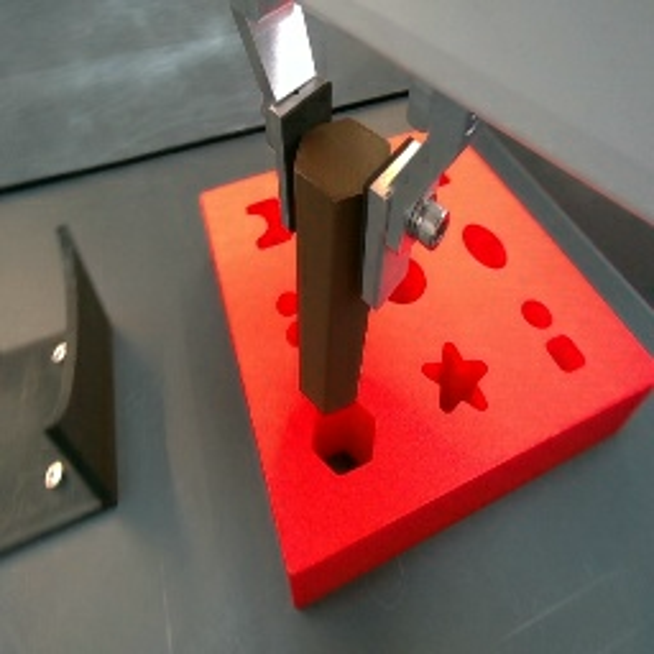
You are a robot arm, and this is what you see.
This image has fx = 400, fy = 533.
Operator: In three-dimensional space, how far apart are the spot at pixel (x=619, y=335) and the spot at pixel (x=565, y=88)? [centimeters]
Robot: Straight line: 23.5cm.
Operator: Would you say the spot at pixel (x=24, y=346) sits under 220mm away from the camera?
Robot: no
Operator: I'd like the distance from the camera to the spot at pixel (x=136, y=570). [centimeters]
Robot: Maybe 22.2cm.
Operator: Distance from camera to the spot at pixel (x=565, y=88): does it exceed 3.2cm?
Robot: yes
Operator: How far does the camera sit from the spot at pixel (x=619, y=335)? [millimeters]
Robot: About 242mm from the camera.
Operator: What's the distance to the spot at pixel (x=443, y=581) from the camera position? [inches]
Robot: 8.6in from the camera.
